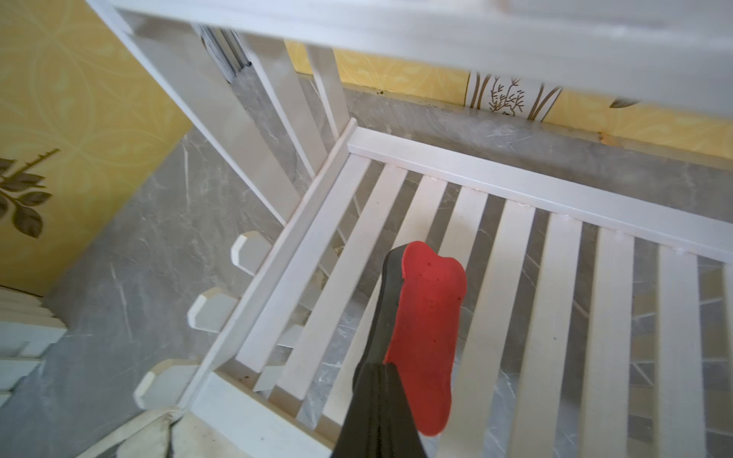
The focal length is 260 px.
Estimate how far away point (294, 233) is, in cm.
18.2
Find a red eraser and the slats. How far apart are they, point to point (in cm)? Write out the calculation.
Red eraser: pixel (427, 328), depth ≈ 11.0 cm
Slats: pixel (555, 317), depth ≈ 15.0 cm
Difference across the image ≈ 8.3 cm
Depth difference = 15.0 - 11.0 = 4.0 cm
Total distance = sqrt(difference across the image^2 + depth difference^2) = sqrt(8.3^2 + 4.0^2) = 9.2 cm
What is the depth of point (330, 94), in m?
0.179
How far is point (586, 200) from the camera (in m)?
0.171
